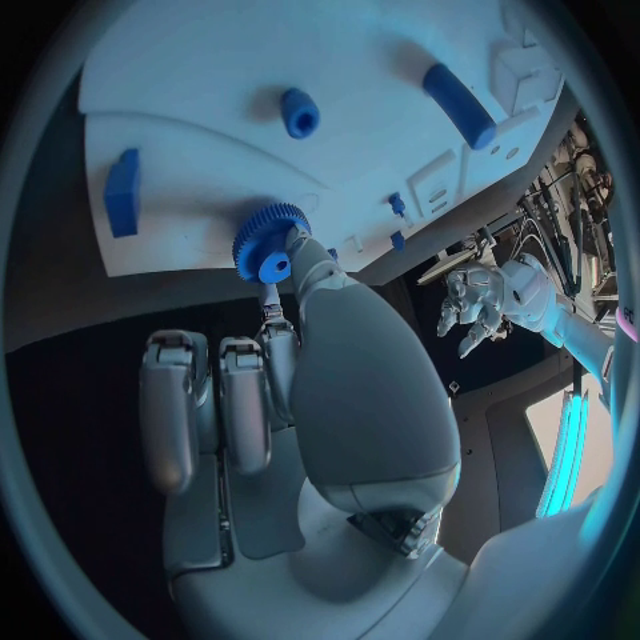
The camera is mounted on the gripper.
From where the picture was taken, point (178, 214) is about 8.5cm away.
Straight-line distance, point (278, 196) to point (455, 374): 313.4cm.
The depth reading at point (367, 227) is 21.1cm.
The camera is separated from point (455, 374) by 223.1cm.
